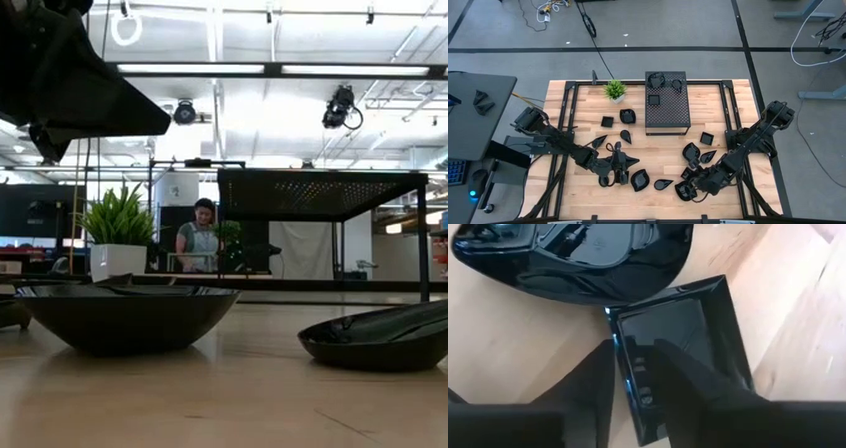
Question: Is the arm lined up on the small square plate at (687, 336), give or take 5 cm?
A) No
B) Yes
Answer: B

Question: How far forward until the jaws are level with the small square plate at (687, 336)?
Answer: 0.8 cm

